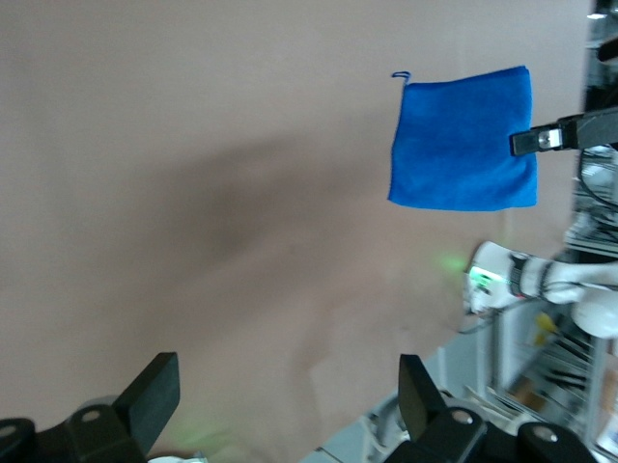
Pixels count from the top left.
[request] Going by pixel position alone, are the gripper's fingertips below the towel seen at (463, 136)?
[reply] yes
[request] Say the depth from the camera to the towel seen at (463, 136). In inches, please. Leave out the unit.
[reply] 14.8
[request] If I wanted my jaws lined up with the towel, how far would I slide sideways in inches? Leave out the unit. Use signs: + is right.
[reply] 6.4
